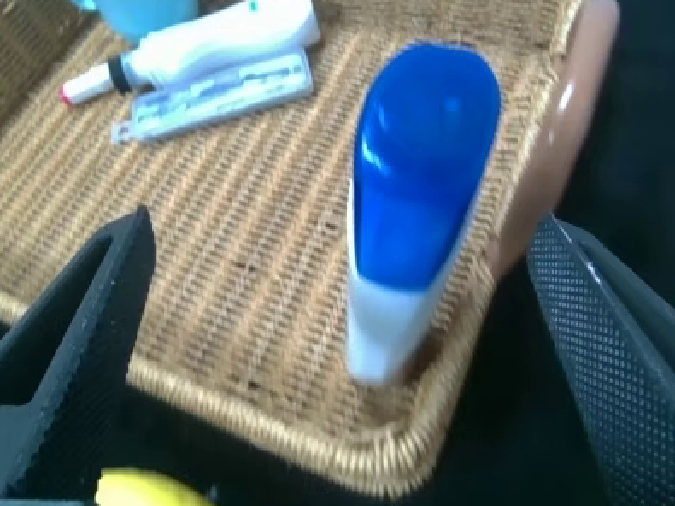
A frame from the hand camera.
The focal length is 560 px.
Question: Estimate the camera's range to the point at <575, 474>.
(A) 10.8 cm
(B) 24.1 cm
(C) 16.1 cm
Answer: B

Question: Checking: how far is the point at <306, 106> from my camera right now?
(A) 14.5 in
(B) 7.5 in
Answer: A

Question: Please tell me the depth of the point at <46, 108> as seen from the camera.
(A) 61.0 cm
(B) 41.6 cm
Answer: B

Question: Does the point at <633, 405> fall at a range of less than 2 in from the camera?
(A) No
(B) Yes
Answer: A

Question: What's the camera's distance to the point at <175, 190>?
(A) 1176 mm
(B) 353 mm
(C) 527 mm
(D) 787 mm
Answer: B

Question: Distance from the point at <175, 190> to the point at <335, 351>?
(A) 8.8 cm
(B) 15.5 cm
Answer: B

